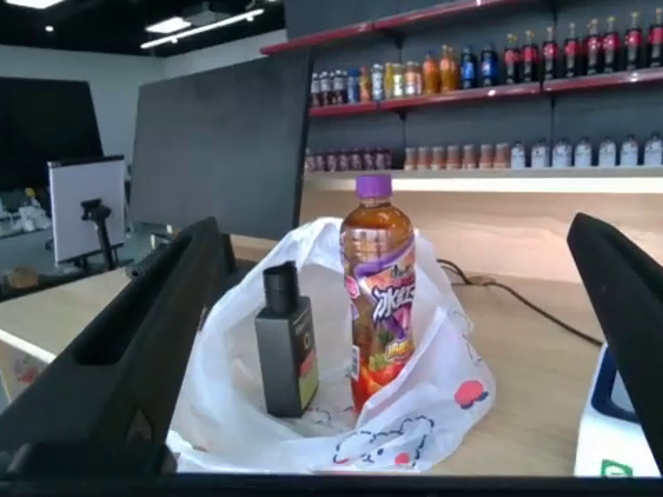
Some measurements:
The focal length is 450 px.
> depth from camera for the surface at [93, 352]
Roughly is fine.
80 mm
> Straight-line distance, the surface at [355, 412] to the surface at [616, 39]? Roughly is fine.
1928 mm
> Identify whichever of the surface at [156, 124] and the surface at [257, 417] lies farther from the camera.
the surface at [156, 124]
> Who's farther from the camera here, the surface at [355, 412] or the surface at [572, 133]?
the surface at [572, 133]
